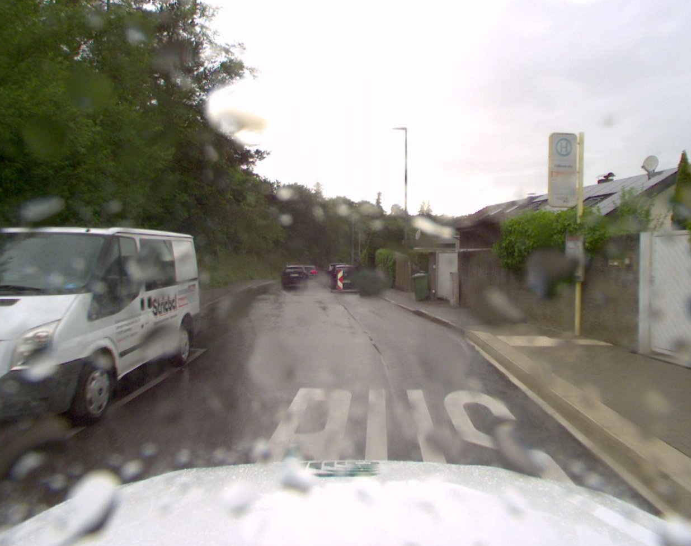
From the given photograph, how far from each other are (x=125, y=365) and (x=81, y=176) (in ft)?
18.9

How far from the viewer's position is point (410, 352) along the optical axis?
9.14 m

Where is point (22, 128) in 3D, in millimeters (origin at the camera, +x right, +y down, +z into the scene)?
(-5621, -2468, 9147)

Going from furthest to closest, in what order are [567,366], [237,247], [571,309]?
[237,247]
[571,309]
[567,366]

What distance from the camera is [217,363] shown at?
8.22 metres

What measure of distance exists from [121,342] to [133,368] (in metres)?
0.36

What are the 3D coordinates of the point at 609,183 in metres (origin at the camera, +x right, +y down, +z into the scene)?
(13.51, -4.56, 28.23)

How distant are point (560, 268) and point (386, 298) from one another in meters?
12.3

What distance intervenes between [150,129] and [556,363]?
30.5 feet

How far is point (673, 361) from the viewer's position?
302 inches

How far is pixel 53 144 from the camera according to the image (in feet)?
29.0

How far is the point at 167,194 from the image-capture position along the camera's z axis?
23405 mm

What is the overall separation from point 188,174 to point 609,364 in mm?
19936

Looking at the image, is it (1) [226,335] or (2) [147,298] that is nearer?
(2) [147,298]

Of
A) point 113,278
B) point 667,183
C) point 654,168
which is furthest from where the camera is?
point 654,168

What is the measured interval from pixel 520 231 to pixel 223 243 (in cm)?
3185

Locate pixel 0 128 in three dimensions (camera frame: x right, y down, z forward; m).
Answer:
(-5.67, -2.34, 8.64)

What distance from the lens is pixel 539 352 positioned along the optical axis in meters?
8.13

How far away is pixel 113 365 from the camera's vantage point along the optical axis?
18.3 ft

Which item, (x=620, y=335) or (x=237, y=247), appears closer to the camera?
(x=620, y=335)

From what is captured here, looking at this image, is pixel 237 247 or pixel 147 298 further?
pixel 237 247

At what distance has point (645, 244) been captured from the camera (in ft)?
27.3

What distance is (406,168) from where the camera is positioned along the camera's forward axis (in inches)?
1035
